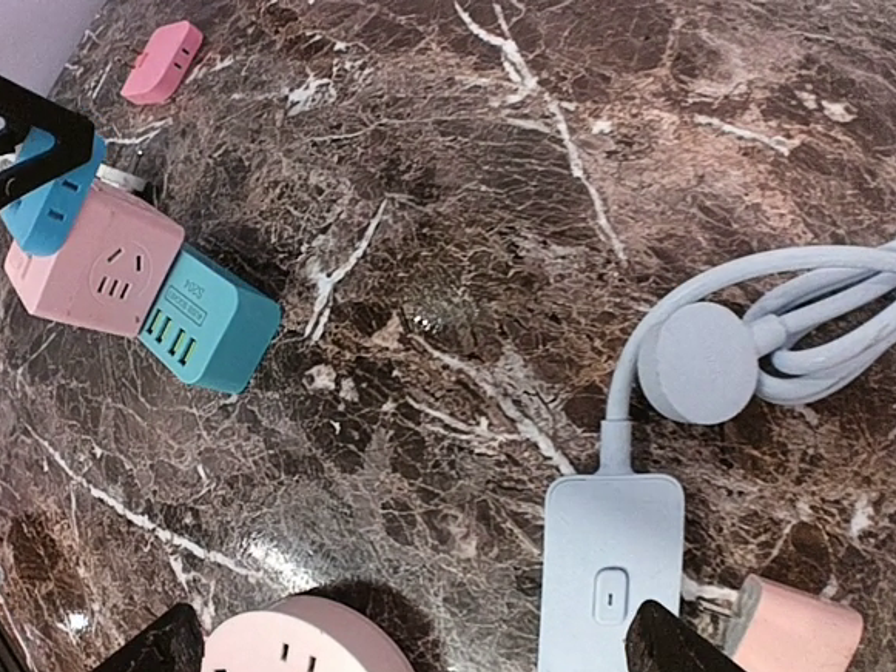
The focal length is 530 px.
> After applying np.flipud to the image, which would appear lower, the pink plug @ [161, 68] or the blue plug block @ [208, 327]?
The pink plug
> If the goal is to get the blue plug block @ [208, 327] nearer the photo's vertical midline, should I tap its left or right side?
Left
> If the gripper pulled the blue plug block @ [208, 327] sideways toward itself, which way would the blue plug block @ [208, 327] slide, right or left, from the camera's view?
Right
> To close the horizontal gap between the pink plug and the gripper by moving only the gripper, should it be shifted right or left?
Left
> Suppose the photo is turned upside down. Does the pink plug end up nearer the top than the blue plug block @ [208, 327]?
No
